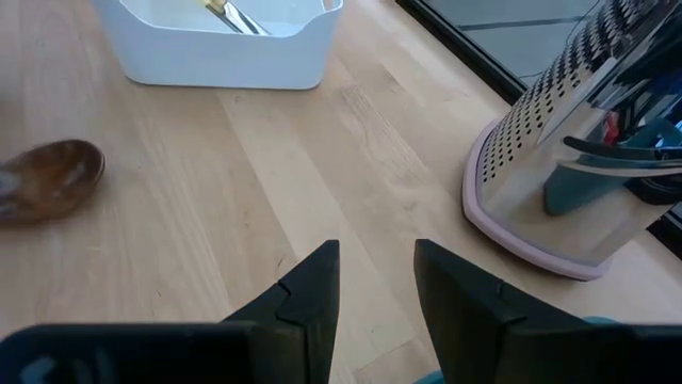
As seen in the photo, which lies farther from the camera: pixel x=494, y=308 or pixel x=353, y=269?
Pixel x=353, y=269.
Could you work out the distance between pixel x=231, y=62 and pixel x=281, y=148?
3.5 inches.
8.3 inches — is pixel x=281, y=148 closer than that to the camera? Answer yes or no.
No.
